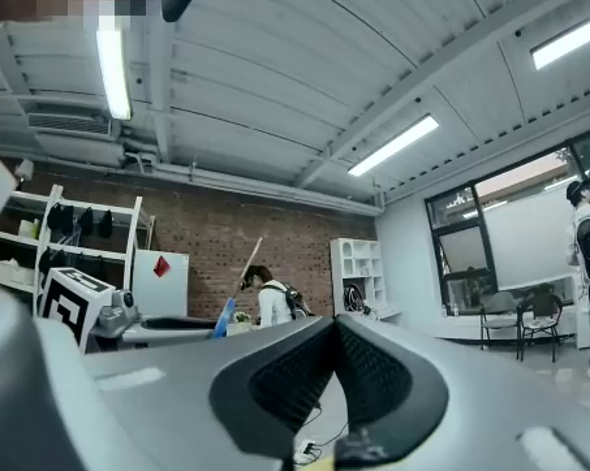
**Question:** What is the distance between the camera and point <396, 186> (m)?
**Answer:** 3.282 m

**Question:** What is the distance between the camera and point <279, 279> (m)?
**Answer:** 2.801 m

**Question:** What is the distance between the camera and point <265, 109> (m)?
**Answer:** 1.776 m

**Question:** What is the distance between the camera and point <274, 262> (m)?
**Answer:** 2.826 m

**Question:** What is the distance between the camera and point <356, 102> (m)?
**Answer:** 1.594 m

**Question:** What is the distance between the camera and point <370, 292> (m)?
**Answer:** 3.145 m

